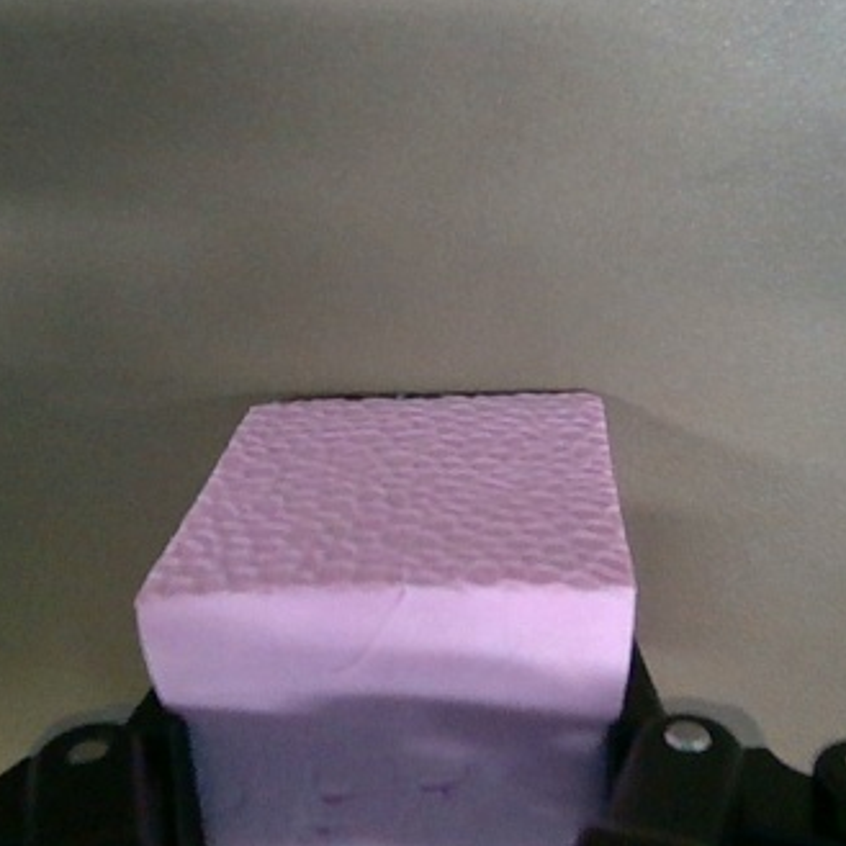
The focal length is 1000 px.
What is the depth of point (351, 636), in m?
0.11
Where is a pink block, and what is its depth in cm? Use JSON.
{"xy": [387, 608], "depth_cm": 11.2}
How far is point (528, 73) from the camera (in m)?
0.16
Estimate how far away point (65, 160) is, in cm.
17.0
